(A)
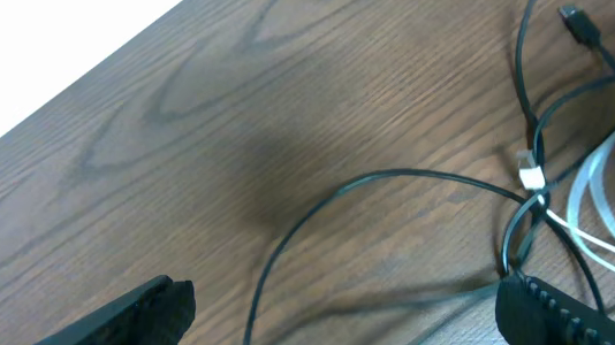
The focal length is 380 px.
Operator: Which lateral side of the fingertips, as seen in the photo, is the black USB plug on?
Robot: right
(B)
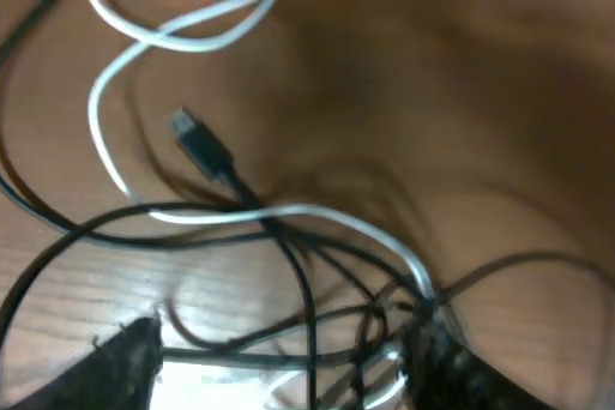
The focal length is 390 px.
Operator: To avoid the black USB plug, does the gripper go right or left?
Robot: right
